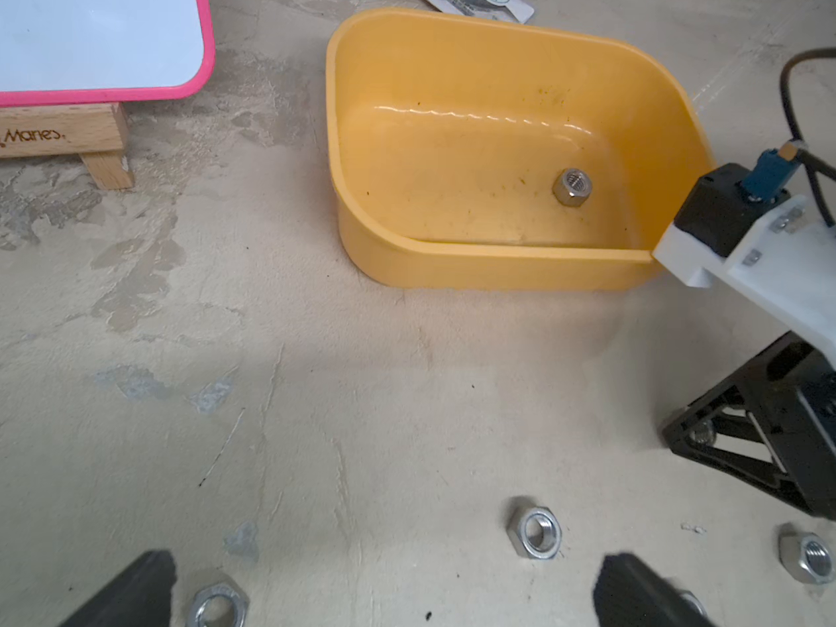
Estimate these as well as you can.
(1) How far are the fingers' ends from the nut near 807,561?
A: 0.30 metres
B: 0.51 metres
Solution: A
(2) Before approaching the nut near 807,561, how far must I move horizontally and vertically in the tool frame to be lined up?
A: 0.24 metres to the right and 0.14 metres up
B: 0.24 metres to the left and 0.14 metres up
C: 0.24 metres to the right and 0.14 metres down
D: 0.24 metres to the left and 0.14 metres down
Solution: C
